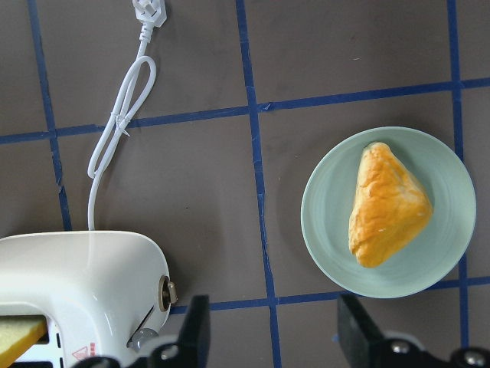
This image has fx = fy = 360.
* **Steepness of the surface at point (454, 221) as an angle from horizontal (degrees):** 24
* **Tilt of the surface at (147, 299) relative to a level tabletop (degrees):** 89
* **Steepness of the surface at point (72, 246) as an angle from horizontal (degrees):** 89
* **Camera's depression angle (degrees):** 83
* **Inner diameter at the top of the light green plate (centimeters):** 18.9
